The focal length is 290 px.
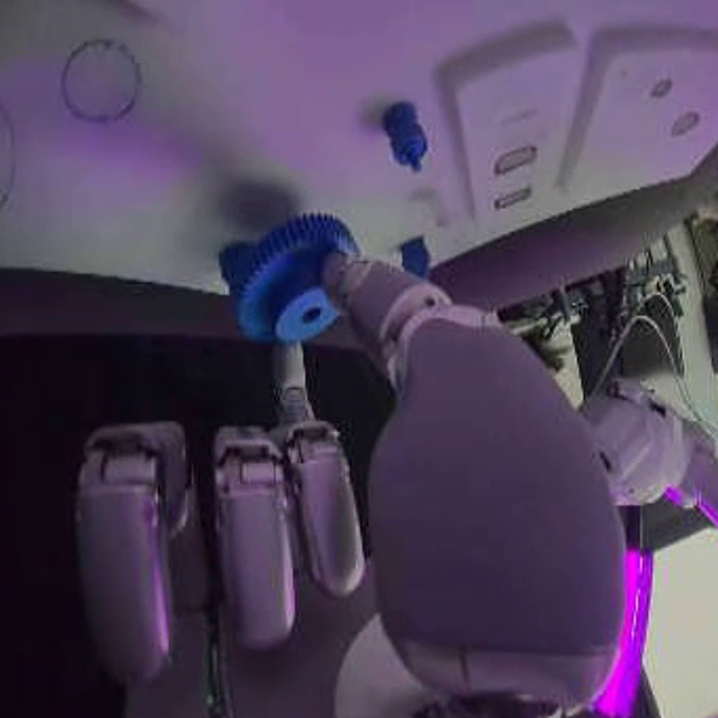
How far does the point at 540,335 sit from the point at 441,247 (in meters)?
1.48

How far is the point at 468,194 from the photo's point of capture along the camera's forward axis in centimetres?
16.0

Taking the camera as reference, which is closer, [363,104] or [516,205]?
[363,104]

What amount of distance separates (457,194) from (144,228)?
0.17 m

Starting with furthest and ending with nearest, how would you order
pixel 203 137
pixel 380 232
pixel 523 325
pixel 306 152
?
pixel 523 325 → pixel 380 232 → pixel 306 152 → pixel 203 137

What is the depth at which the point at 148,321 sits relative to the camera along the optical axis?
18.7 centimetres

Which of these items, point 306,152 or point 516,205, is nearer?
point 306,152

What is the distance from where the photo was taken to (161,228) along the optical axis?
0.353ft

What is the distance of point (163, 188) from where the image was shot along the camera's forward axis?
0.297 feet

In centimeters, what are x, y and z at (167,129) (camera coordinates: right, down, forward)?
(-6.2, -6.2, 7.1)

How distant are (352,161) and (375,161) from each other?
0.01 m

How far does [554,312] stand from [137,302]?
4.860 ft

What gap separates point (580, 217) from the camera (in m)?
0.22

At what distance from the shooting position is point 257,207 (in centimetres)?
12.6

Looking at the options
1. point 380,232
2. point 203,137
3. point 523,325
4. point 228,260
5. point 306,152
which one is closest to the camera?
point 203,137

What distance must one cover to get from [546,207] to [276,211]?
19.9 centimetres

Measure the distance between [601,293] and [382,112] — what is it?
2.868 feet

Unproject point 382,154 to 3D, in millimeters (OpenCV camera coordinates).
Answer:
(10, -76, 120)

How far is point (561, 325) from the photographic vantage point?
3.714ft

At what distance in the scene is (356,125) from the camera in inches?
3.98

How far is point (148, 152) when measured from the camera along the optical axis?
74mm

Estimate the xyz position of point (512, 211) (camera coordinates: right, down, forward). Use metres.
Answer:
(0.113, -0.090, 0.186)

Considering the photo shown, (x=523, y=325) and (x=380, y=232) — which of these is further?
(x=523, y=325)
